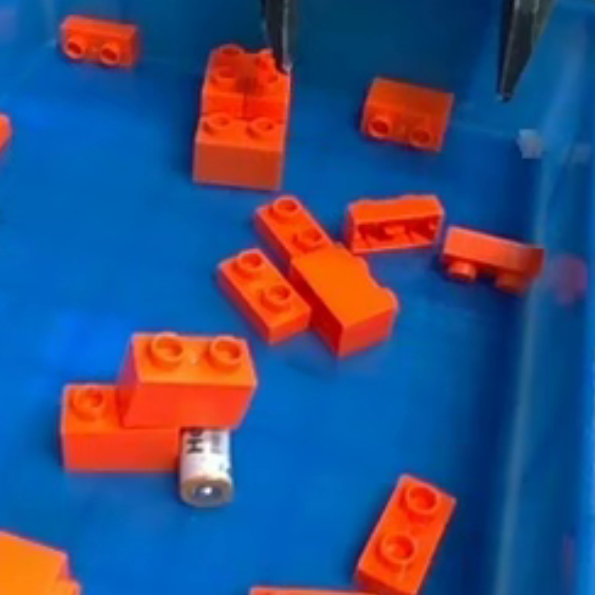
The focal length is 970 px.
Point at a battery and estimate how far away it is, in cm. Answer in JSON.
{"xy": [203, 447], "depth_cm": 24.8}
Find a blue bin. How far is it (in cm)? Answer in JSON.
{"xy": [496, 393], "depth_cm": 27.5}
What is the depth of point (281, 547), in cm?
24.0
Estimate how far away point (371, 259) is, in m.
0.315
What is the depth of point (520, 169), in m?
0.354
